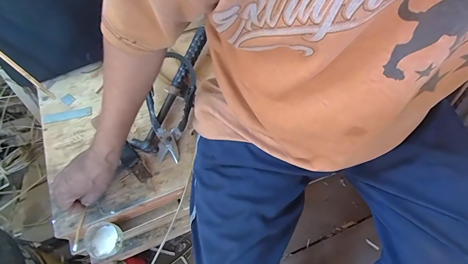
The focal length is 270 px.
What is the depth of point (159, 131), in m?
0.50
